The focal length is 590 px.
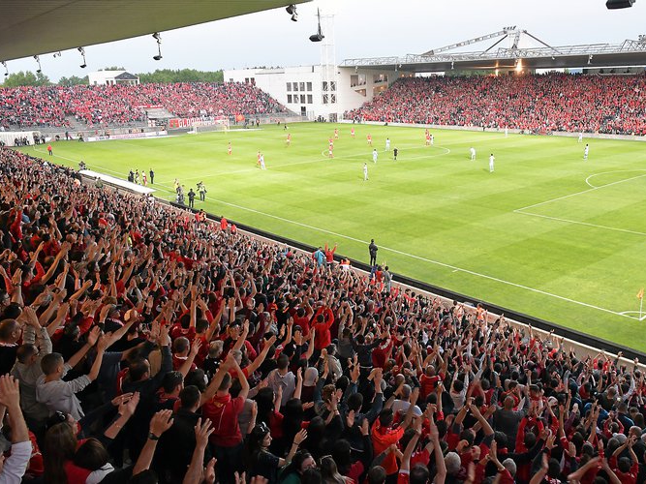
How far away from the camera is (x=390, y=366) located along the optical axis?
26.7ft

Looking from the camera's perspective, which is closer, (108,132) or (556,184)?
(556,184)

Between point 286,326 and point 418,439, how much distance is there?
3464 millimetres

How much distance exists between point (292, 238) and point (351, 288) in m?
10.9

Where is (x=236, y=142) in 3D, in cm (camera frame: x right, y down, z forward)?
(-848, -983, 5887)

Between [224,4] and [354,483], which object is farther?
[224,4]

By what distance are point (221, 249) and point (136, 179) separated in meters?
24.5

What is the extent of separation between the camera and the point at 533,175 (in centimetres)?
3707

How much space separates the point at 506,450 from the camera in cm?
556

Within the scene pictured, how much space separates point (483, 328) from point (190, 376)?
9884 millimetres

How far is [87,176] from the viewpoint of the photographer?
36079 mm

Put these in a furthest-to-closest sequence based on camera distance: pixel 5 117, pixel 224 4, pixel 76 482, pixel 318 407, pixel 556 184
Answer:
pixel 5 117
pixel 556 184
pixel 224 4
pixel 318 407
pixel 76 482

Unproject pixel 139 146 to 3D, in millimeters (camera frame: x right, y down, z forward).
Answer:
(-17092, -8941, 56314)

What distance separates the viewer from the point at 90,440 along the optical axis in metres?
3.45

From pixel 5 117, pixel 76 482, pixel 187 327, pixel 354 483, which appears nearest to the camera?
pixel 76 482

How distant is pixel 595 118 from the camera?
6022 cm

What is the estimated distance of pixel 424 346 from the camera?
1036cm

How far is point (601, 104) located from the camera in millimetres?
62456

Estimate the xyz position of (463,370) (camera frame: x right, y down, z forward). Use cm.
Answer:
(210, 192, 867)

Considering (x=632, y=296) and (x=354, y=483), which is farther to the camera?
(x=632, y=296)

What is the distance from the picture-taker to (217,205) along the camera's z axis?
31569 mm

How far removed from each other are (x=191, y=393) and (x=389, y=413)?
6.68 feet

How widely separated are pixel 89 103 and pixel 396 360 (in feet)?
247
